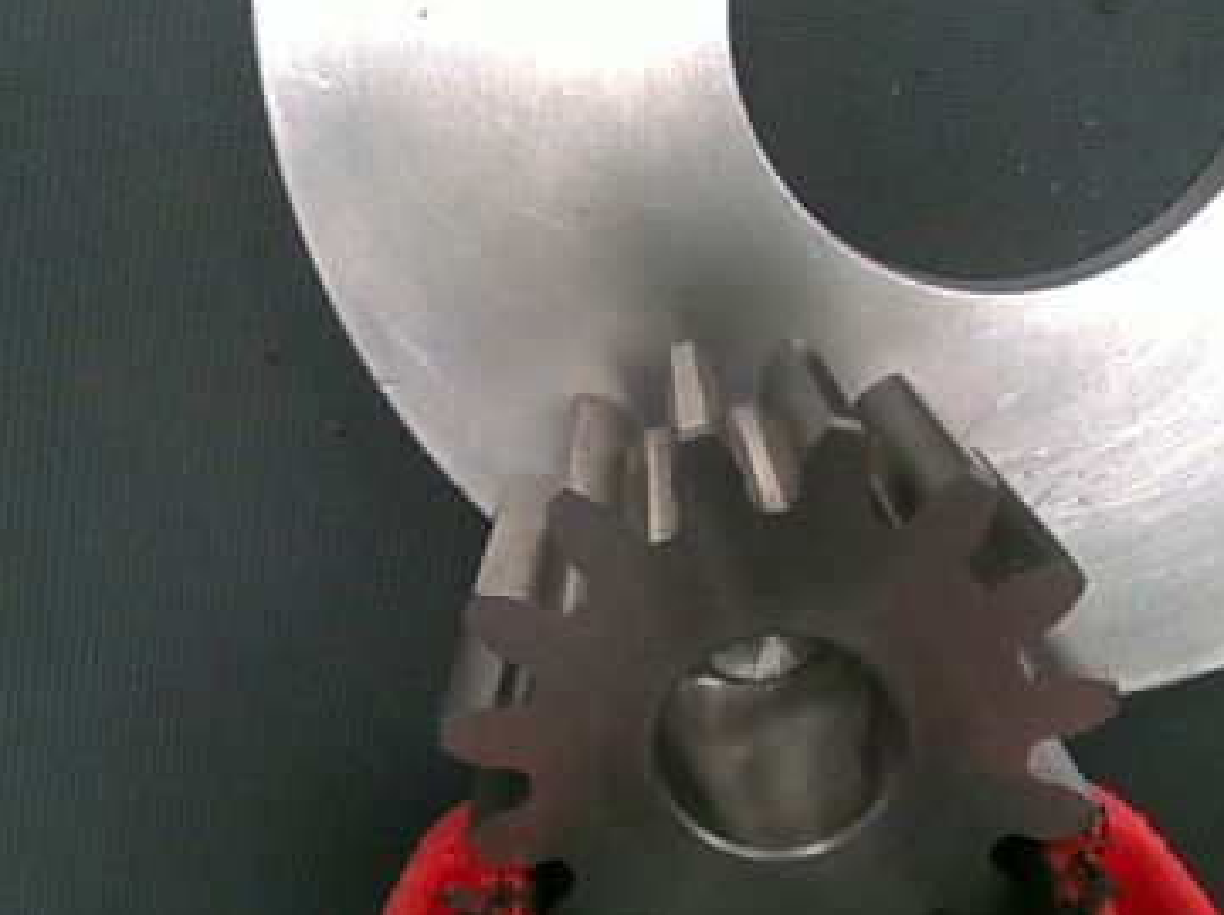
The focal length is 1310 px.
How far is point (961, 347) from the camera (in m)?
0.123
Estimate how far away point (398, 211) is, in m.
0.119
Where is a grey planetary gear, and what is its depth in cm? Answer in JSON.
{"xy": [754, 696], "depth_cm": 9.4}
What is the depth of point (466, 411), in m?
0.125
